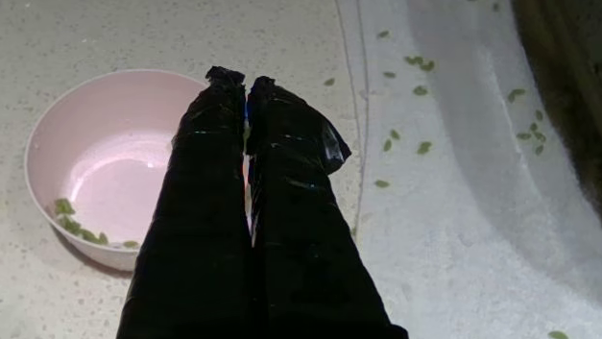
[request] From where this photo was taken, how far away is the spot at (240, 57)?
[reply] 17.1 inches.
[request] Measure how far the spot at (240, 57) and the spot at (493, 304) are from each other.
[reply] 8.8 inches.
[request] Say the depth of the spot at (527, 171).
[reply] 15.5 inches.
[request] How distant is the spot at (391, 220) from the spot at (385, 118)?
[reply] 3.0 inches.
[request] closer one? the spot at (32, 18) / the spot at (493, 304)
[reply] The spot at (493, 304).
[request] how far away is the spot at (391, 220) from the camera in this shot
[reply] 14.5 inches.
[request] How far do you reckon the spot at (32, 18) is from the spot at (527, 171)?
[reply] 13.8 inches.
